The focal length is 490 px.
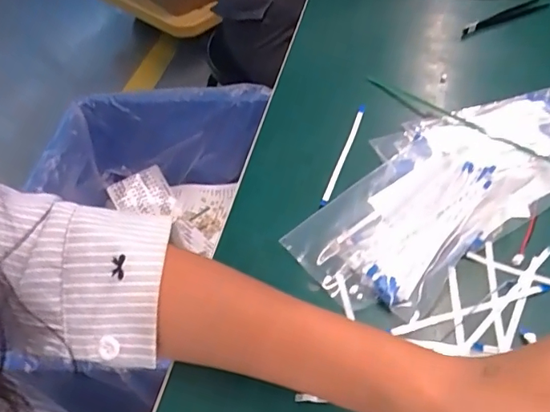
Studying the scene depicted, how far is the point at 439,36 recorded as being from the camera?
0.473 metres

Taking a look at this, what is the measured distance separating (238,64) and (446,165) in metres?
0.587

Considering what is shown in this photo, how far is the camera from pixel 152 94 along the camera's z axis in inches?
27.79

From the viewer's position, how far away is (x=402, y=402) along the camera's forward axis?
0.662ft

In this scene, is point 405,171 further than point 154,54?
No

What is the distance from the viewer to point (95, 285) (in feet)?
0.888

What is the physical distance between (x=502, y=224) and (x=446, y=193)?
0.046 m

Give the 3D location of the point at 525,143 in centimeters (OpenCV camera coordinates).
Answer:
(19.7, -4.9, 37.7)

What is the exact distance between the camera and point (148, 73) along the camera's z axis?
5.249ft

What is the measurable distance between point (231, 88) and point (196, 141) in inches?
3.67

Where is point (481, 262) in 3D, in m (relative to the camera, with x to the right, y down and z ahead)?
(0.141, 0.039, 0.330)

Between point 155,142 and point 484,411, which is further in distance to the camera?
point 155,142

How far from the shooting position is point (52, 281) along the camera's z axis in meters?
0.270

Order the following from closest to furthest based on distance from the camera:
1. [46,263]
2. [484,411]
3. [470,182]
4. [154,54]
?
[484,411] → [46,263] → [470,182] → [154,54]

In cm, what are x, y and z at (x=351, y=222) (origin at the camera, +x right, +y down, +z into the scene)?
(5.5, 1.2, 34.9)

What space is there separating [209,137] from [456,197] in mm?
442

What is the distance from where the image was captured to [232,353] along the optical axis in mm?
261

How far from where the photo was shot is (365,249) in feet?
1.089

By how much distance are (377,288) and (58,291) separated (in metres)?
0.186

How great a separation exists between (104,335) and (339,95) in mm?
366

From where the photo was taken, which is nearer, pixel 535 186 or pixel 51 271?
pixel 51 271

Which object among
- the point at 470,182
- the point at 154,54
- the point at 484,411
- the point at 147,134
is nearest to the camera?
the point at 484,411

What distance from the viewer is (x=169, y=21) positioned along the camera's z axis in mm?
1439
